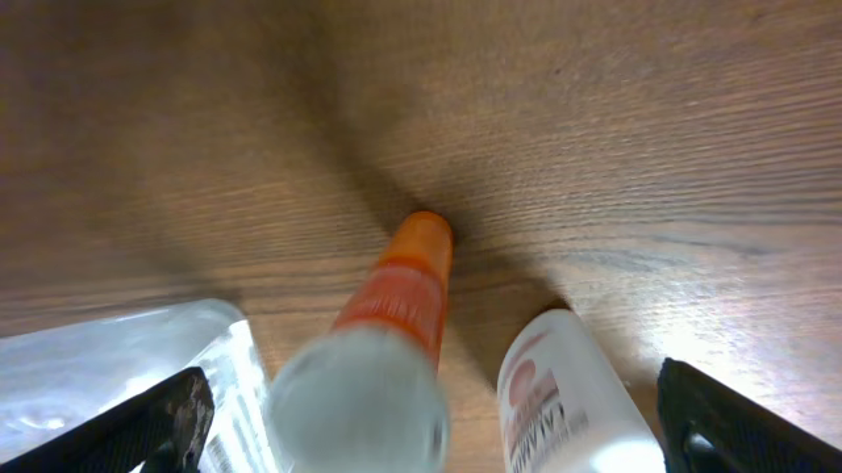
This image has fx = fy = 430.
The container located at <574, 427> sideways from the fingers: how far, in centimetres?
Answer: 4.9 centimetres to the right
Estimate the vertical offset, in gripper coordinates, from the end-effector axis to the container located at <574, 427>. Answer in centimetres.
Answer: 3.9 centimetres down
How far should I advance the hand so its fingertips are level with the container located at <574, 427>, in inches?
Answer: about 0.9 inches
